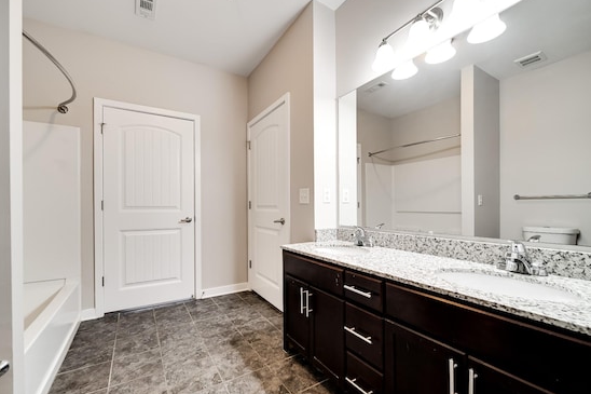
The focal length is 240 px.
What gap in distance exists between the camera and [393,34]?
65.6 inches

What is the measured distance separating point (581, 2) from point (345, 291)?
1.52 metres

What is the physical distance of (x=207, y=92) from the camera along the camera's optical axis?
2761 mm

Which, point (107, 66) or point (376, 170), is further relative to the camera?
point (107, 66)

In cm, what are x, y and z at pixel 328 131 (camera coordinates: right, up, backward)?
(26, 54, -205)

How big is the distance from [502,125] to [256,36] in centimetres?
214

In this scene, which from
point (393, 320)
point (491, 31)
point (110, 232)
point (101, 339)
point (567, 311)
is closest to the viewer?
point (567, 311)

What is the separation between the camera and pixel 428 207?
5.14ft

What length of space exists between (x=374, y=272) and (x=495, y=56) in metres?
1.20

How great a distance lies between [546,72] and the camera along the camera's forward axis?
3.65 feet

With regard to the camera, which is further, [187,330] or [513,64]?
[187,330]

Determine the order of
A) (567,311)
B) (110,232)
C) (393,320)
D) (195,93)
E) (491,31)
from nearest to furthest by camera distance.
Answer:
(567,311), (393,320), (491,31), (110,232), (195,93)

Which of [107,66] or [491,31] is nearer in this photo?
[491,31]

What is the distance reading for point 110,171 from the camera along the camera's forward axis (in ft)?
7.28

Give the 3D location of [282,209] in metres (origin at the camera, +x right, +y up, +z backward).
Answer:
(-0.14, -0.13, -2.34)

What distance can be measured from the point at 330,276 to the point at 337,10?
216 centimetres

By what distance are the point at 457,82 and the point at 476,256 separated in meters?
0.94

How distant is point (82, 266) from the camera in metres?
2.09

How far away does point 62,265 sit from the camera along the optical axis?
1.98m

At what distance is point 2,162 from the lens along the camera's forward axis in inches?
29.9

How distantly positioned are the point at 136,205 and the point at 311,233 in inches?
69.7

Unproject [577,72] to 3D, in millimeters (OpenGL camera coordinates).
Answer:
(1085, 481, -1039)

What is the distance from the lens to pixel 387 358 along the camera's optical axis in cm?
105
